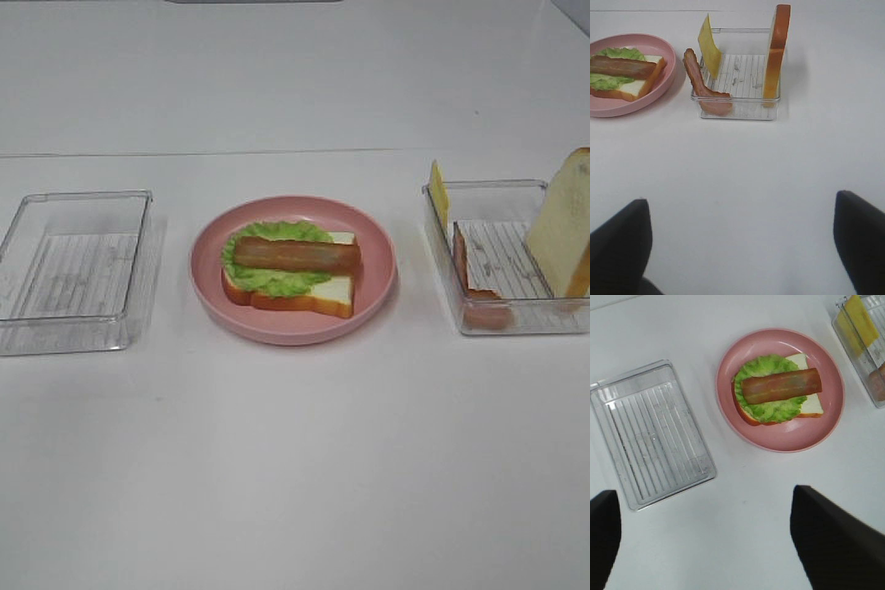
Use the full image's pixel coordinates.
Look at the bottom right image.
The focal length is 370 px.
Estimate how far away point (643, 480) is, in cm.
49.8
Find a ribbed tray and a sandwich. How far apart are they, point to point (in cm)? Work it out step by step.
Ribbed tray: pixel (653, 433), depth ≈ 51.8 cm
Sandwich: pixel (779, 389), depth ≈ 51.3 cm
Difference across the image ≈ 18.5 cm
Depth difference = 51.8 - 51.3 = 0.5 cm
Straight-line distance = √(difference across the image² + depth difference²) = √(18.5² + 0.5²) = 18.5 cm
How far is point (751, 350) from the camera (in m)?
0.55
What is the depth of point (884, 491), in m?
0.52
